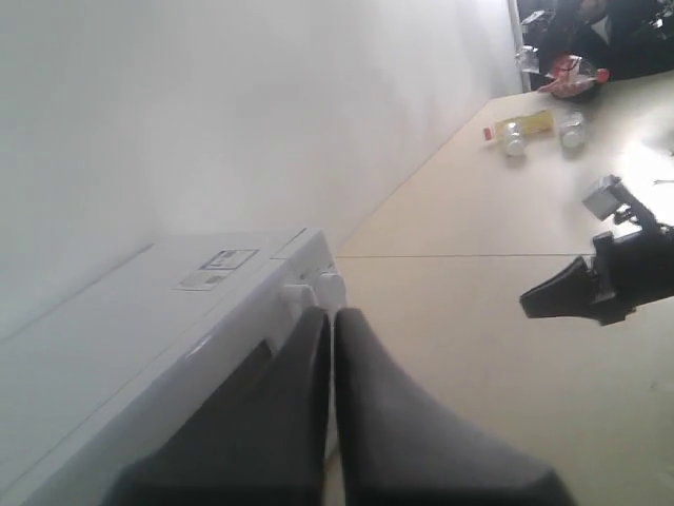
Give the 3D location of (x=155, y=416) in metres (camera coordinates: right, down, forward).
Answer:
(-0.145, 0.151, 0.422)

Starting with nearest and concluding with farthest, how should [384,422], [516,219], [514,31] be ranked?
1. [384,422]
2. [516,219]
3. [514,31]

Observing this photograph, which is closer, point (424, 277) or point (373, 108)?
point (424, 277)

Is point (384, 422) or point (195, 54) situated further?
point (195, 54)

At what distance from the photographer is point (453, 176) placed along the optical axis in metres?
1.434

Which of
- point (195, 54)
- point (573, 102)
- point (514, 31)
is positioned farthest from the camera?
point (514, 31)

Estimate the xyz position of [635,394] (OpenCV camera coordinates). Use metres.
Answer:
(0.338, 0.185, 0.589)

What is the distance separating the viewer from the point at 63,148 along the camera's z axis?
67.6 cm

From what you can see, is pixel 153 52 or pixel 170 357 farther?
pixel 153 52

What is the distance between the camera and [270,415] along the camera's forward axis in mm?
71

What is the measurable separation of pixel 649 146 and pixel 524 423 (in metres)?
0.902

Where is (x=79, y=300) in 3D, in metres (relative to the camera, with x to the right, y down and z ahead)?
(-0.321, 0.090, 0.657)

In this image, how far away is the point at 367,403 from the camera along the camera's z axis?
0.074m

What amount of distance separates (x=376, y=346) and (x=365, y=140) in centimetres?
119.9

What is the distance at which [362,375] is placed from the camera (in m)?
0.083

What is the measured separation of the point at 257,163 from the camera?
965 mm

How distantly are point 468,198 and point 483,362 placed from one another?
0.612 meters

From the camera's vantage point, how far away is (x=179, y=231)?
821mm

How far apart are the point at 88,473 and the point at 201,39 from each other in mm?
687

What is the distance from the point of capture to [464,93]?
177.7cm

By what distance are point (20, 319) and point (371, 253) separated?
0.689 m

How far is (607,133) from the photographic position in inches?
53.90

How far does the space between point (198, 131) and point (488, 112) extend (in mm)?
1370
